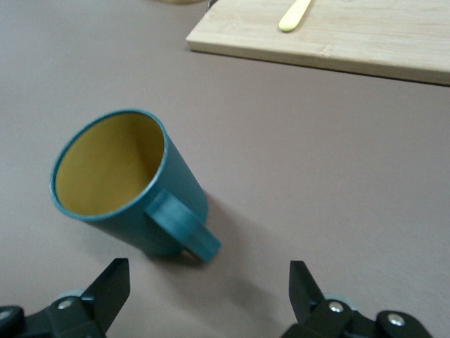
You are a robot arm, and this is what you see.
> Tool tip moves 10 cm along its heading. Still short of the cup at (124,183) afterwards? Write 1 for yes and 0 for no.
0
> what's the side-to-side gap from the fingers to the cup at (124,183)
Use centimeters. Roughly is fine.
Left 8 cm
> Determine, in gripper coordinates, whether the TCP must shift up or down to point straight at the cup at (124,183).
Up
